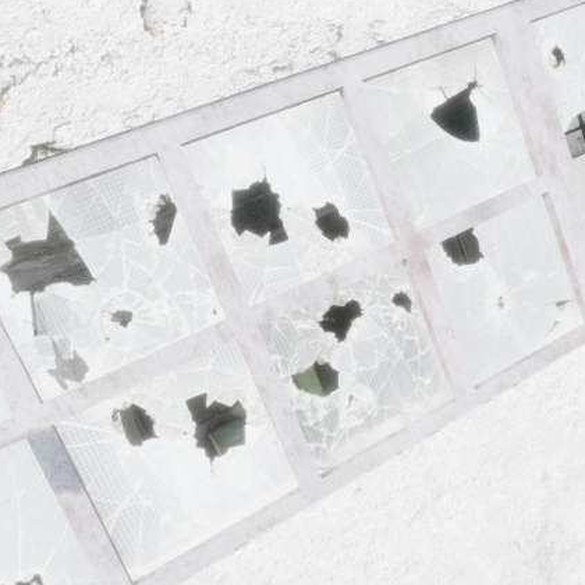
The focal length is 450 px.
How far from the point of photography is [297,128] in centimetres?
1248

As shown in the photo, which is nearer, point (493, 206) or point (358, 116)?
point (358, 116)

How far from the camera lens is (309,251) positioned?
55.5 feet

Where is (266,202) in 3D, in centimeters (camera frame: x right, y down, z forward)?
(-140, -429, 2223)

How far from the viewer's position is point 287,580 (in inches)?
105

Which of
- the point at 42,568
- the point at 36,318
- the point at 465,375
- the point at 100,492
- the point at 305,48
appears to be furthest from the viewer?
the point at 36,318

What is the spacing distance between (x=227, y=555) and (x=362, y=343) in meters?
13.7

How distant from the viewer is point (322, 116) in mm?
12412

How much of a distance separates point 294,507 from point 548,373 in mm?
2130

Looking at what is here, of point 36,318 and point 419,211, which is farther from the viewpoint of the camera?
point 36,318

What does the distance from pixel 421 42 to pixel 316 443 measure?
26.3ft

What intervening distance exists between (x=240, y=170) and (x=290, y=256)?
28.2 ft

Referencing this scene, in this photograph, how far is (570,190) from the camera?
3.72m

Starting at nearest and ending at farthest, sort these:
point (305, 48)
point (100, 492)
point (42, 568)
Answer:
1. point (305, 48)
2. point (42, 568)
3. point (100, 492)

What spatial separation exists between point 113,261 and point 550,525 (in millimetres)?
18937

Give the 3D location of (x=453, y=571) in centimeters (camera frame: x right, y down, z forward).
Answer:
(110, 196, 313)

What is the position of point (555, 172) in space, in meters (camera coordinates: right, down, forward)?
(1.89, -0.86, 3.68)

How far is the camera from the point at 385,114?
16317 millimetres

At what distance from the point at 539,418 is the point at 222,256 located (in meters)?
2.62

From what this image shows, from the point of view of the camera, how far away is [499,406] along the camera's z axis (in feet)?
11.0

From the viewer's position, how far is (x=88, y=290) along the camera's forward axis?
18768 millimetres

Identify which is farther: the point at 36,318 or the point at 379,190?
the point at 36,318

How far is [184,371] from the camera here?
8830 mm
